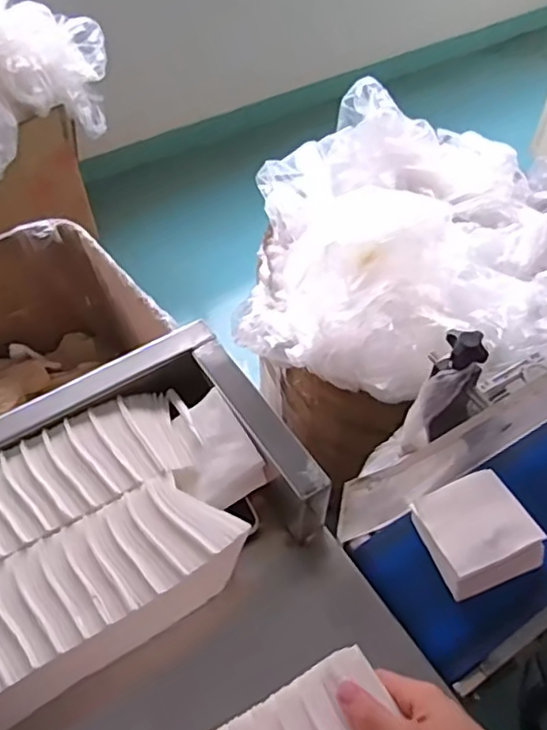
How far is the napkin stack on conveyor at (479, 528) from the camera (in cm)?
61.5
